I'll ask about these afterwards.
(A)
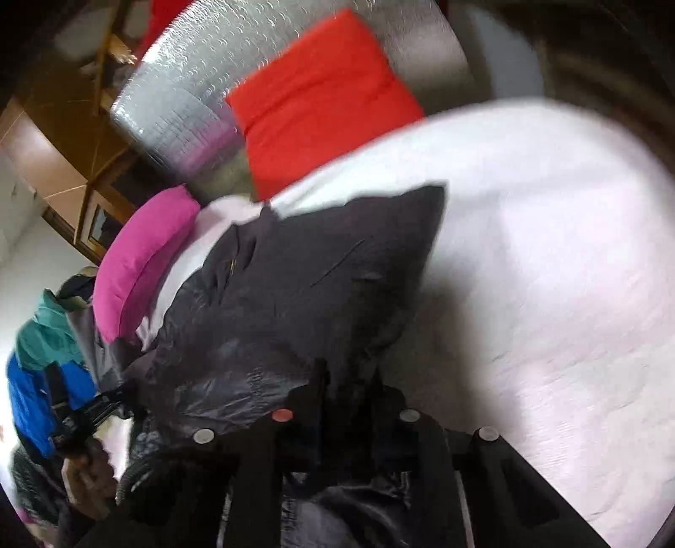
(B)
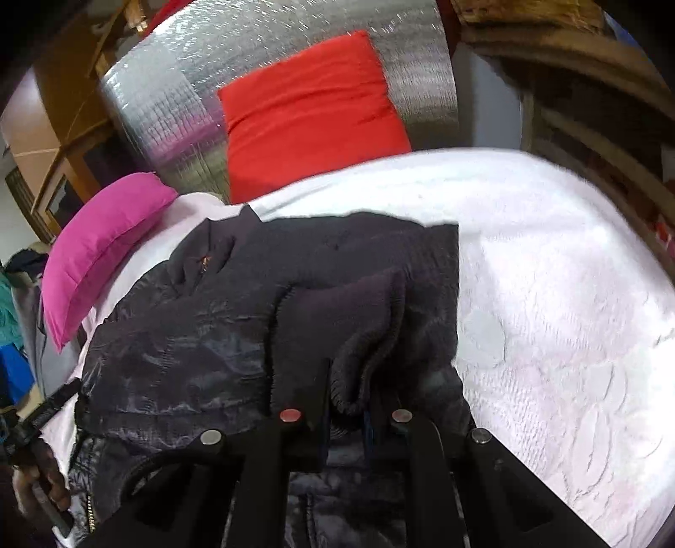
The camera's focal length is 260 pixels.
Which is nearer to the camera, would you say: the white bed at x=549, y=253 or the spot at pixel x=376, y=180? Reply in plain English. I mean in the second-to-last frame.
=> The white bed at x=549, y=253 is in front.
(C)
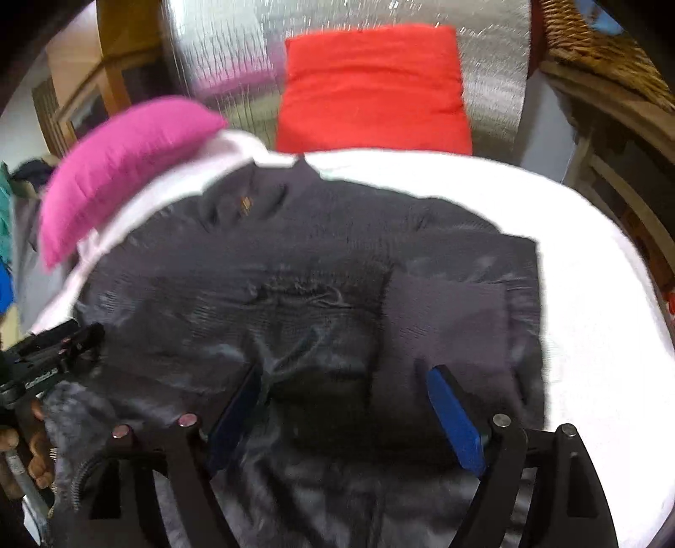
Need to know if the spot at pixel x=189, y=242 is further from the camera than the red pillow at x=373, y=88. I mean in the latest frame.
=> no
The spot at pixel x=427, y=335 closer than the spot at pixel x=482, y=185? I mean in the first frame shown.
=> yes
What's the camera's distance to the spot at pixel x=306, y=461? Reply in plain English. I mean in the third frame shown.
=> Roughly 10.6 cm.
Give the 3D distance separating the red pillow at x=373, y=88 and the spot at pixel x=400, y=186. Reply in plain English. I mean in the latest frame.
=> Close to 27.4 cm.
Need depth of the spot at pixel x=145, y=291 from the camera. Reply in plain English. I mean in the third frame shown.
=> It's about 19.9 cm away.
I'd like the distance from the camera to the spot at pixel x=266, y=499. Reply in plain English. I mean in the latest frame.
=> Depth: 9.3 cm.
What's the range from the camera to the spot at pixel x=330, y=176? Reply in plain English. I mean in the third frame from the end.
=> It's roughly 33.0 cm from the lens.
